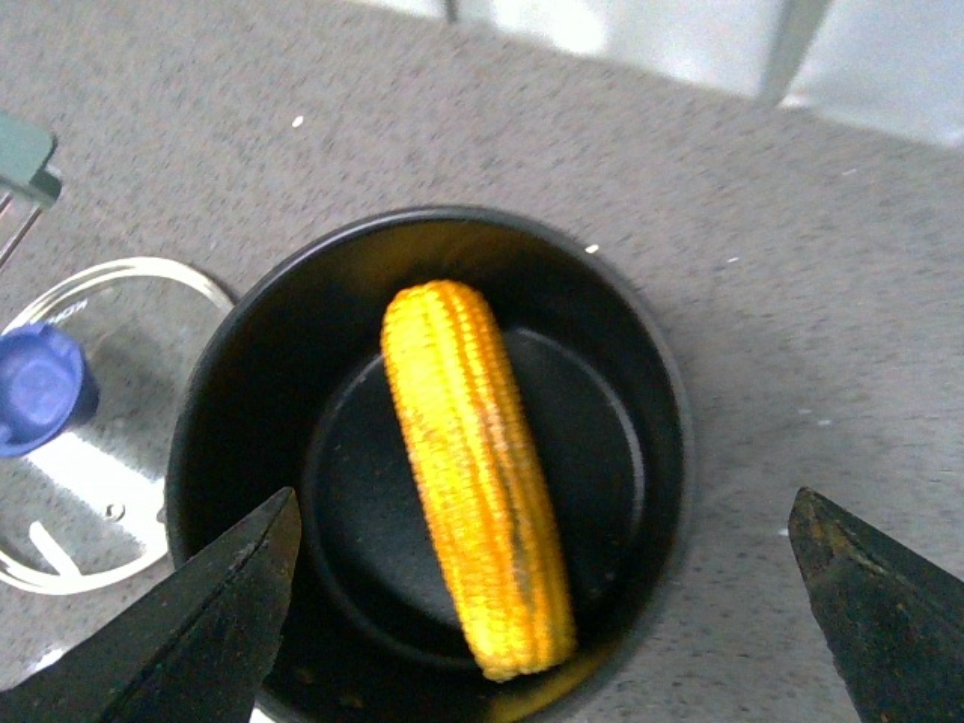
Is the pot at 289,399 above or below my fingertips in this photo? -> above
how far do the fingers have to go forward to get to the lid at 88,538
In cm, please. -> 13.3cm
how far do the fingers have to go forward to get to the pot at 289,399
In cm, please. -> 14.0cm
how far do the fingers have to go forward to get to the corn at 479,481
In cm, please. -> 9.1cm
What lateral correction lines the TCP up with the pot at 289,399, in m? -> left by 0.091m
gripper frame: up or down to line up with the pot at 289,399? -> down
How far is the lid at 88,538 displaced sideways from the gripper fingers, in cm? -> left by 20.1cm
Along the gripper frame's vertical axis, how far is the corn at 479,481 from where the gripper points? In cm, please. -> down by 7.4cm
